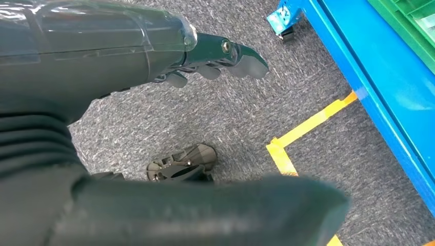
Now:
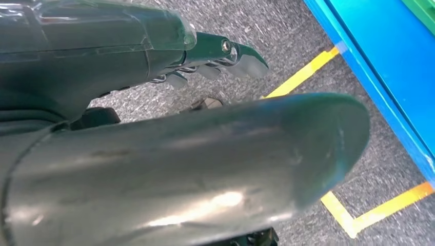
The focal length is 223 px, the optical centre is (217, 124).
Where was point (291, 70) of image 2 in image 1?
[305, 114]
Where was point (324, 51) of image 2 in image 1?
[338, 99]
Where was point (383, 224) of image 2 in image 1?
out of view
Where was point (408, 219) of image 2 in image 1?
out of view
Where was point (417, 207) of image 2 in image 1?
out of view
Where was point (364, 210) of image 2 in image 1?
out of view
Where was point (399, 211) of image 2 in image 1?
out of view
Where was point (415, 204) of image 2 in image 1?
out of view
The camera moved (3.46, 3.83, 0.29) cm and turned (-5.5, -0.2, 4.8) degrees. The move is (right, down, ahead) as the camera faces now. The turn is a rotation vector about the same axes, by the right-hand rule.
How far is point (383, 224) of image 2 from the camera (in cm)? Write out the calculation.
Match in image 1: out of view, so can't triangulate
Depth by eye ≈ 57.0 cm
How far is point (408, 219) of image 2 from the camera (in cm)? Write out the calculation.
Match in image 1: out of view, so can't triangulate
Depth by eye ≈ 55.9 cm
